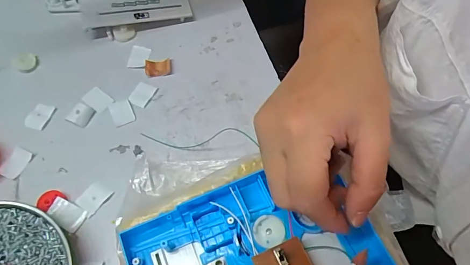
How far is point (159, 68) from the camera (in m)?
0.370
